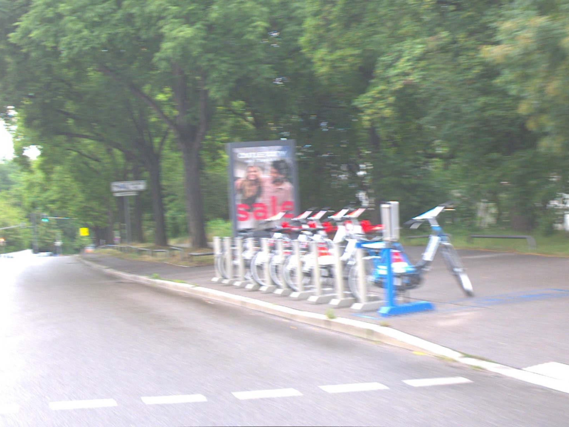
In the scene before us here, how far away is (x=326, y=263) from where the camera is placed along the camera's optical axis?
51.2ft

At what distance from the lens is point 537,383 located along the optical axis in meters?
9.38

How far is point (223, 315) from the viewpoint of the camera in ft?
53.5

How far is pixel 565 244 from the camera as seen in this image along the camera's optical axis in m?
22.5

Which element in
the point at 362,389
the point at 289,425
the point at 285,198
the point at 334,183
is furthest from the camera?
the point at 334,183

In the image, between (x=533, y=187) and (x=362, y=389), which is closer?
(x=362, y=389)

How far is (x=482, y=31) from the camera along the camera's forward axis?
21289 mm

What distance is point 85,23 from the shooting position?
2526 cm

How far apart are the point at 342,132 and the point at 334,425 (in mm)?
32626

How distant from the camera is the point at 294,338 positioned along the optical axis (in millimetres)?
13151

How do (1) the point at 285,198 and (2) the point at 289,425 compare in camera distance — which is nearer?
(2) the point at 289,425

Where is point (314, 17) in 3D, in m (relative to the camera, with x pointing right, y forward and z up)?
(0.65, 26.15, 4.17)

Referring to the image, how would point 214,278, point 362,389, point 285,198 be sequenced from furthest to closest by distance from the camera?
point 285,198, point 214,278, point 362,389

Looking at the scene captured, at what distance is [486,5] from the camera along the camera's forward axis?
73.5 ft

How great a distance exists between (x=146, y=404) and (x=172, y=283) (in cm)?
1416

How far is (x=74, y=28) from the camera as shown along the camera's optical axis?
25.8 meters

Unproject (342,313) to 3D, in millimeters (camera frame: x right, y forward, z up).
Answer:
(657, 13822, -1122)

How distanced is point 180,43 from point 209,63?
2.18m

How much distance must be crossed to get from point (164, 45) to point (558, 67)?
11793 millimetres

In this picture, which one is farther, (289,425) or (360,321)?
(360,321)

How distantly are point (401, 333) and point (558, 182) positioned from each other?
10.9 m

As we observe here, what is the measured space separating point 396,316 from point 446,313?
55 cm

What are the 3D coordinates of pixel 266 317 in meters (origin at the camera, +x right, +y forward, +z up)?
(-0.23, 15.59, -1.32)
